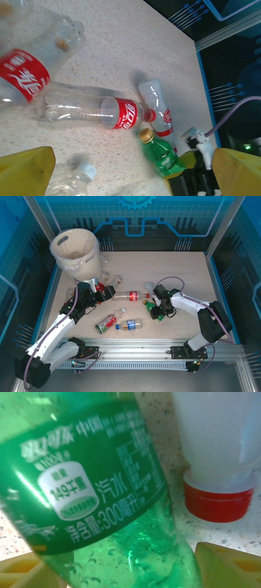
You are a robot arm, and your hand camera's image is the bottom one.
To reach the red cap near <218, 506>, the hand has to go right.
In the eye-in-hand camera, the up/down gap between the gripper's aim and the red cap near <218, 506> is 4cm up.
